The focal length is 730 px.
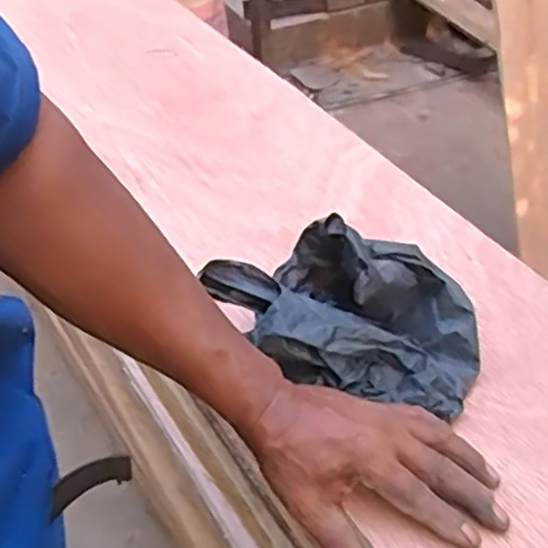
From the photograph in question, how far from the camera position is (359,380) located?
0.538 meters

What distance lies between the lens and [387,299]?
56.7 cm

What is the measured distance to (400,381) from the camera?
53.6 cm

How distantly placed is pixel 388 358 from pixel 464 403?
0.229 feet

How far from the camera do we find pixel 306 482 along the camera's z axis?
46.4cm

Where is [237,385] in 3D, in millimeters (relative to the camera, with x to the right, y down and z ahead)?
(-23, 75, 481)

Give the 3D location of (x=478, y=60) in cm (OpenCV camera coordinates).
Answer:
(77.4, -79.7, 271.4)

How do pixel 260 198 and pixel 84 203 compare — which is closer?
pixel 84 203

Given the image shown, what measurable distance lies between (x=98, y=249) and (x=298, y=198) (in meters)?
0.362

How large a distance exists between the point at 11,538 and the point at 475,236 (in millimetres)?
525

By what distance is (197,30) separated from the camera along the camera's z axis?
1.121 m

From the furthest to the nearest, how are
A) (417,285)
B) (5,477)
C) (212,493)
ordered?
1. (212,493)
2. (417,285)
3. (5,477)

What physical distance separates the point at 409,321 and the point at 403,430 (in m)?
0.131

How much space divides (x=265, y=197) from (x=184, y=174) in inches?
4.13

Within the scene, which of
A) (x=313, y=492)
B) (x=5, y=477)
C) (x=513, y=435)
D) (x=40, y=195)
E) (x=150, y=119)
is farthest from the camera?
(x=150, y=119)

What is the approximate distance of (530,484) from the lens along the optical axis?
488 mm

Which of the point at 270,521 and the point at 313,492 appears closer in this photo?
the point at 313,492

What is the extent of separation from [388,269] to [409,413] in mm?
121

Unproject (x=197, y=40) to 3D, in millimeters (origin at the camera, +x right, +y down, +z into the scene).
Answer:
(-108, -338, 1095)

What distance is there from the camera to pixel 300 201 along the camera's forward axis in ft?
2.481

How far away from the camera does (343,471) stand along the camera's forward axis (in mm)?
462

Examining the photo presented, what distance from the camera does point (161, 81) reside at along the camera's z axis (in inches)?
39.16

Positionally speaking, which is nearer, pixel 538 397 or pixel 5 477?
pixel 5 477
